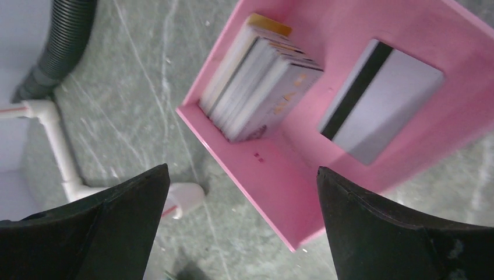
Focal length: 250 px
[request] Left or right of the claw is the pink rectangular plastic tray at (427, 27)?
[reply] right
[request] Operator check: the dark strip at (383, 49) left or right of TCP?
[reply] right
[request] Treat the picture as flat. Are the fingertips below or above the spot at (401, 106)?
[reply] below
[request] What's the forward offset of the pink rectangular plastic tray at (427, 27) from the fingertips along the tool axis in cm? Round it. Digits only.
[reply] 9
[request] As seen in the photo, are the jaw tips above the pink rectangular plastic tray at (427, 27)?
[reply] no
